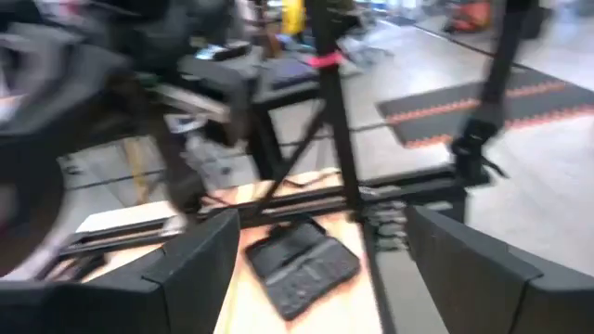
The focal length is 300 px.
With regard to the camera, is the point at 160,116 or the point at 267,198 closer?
the point at 160,116

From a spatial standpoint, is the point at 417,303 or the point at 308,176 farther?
the point at 417,303

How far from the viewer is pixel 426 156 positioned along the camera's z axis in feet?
6.752

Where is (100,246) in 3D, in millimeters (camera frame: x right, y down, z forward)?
(-485, 186, 726)

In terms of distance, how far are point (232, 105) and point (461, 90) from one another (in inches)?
125.88

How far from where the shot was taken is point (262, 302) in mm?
504

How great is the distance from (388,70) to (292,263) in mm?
3875

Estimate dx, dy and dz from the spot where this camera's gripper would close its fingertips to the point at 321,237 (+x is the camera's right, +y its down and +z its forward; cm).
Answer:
(3.3, 11.2, 47.8)

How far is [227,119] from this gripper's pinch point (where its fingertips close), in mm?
98

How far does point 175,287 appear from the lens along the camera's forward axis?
6.0cm

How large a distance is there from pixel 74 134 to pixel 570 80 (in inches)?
134.01

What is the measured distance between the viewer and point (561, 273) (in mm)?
61

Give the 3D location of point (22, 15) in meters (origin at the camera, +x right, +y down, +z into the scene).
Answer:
(-0.171, -0.096, 0.185)

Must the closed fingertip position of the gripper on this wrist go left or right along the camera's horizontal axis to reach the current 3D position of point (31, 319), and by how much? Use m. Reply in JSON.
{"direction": "left", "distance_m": 0.041}

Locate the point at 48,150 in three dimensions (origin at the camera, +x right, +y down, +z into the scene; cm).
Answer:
(-12.7, -1.0, 15.1)

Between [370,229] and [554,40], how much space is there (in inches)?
166.93

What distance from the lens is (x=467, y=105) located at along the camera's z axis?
256.7 cm

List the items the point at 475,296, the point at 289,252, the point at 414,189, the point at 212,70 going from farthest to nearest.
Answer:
the point at 414,189, the point at 289,252, the point at 212,70, the point at 475,296

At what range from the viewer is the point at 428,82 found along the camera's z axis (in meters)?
3.225

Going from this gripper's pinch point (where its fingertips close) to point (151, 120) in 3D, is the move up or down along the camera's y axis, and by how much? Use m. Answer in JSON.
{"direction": "up", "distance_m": 0.050}

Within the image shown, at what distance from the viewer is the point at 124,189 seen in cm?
284.0

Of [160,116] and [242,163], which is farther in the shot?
[242,163]

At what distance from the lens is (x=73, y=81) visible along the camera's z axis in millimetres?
158

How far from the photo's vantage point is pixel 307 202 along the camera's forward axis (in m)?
0.688

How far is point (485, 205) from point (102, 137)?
174.8cm

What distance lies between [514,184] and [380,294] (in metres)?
1.560

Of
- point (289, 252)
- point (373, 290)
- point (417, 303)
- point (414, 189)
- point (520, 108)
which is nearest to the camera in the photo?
point (373, 290)
